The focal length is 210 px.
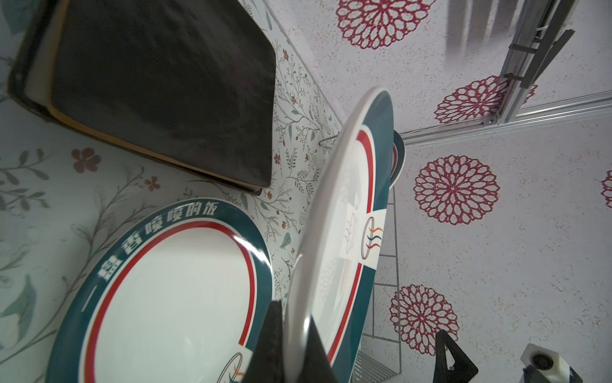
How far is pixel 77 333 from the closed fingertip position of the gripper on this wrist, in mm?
125

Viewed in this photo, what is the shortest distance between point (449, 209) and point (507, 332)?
304mm

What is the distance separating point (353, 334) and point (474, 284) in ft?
1.988

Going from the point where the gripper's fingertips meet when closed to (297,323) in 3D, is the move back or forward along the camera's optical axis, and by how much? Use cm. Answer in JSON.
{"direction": "back", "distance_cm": 2.7}

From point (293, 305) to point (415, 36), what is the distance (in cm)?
56.6

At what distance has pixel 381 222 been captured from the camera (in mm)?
227

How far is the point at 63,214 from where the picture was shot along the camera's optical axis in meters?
0.138

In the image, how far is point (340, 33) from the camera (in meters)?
0.449

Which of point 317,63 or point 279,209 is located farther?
point 317,63

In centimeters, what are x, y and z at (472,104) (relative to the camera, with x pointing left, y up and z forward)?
(-52.4, 22.5, 60.4)

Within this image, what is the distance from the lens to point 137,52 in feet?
0.520

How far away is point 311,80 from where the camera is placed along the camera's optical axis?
487 mm

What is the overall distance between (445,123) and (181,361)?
2.807 ft

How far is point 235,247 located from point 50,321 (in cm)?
14.5

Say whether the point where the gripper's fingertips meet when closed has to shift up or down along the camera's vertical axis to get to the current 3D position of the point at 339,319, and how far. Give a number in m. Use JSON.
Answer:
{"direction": "down", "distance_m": 0.054}

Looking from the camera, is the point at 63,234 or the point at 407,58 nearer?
the point at 63,234

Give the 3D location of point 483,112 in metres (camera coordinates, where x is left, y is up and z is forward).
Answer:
(-0.574, 0.213, 0.624)

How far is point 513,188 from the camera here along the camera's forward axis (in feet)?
1.935

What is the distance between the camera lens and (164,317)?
184 millimetres

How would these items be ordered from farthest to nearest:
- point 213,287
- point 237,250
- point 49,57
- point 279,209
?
1. point 279,209
2. point 237,250
3. point 213,287
4. point 49,57

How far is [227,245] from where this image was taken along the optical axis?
240 mm

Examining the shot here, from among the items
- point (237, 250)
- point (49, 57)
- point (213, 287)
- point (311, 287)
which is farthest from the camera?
point (237, 250)

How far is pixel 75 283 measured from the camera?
0.459ft

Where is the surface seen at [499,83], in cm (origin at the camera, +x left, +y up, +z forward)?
(-52.5, 24.6, 53.0)

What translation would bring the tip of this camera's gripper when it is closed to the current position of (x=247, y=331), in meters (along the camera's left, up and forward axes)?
(0.045, -0.103, 0.154)

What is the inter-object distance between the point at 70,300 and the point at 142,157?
0.103 meters

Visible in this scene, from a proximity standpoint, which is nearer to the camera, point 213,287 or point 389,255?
point 213,287
